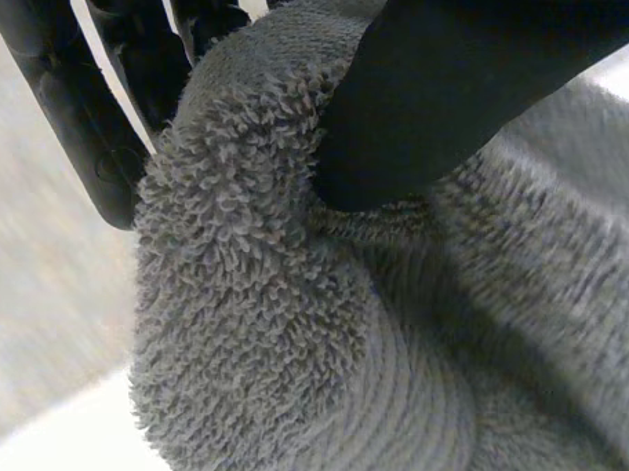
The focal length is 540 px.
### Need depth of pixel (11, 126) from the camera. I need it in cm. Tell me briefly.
Its depth is about 58.1 cm.

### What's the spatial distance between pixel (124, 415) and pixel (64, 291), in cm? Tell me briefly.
About 16.9 cm apart.

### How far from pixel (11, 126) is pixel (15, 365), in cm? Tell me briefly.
About 27.8 cm apart.

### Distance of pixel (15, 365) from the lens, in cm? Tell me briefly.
Roughly 61.1 cm from the viewpoint.

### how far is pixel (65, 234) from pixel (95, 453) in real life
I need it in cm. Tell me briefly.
Estimated: 24.9 cm.

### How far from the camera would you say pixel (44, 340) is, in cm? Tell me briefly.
61.9 cm, roughly.

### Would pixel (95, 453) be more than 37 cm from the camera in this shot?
Yep

